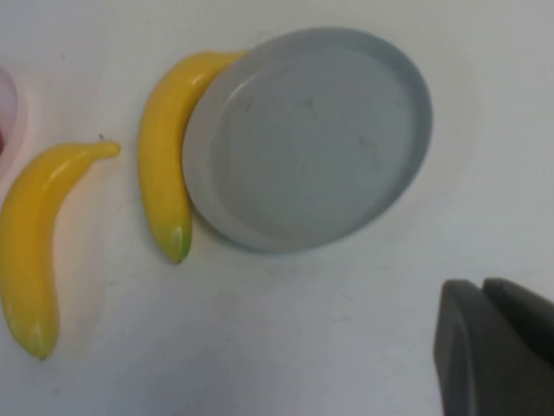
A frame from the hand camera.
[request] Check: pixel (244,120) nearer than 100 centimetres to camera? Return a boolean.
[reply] true
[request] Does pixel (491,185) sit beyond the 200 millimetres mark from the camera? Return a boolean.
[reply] true
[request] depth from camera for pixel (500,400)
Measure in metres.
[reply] 0.074 metres
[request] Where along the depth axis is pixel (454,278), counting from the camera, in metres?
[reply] 0.343 metres
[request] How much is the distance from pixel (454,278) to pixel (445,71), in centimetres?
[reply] 16.5 centimetres
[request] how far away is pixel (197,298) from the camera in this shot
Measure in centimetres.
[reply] 39.3 centimetres
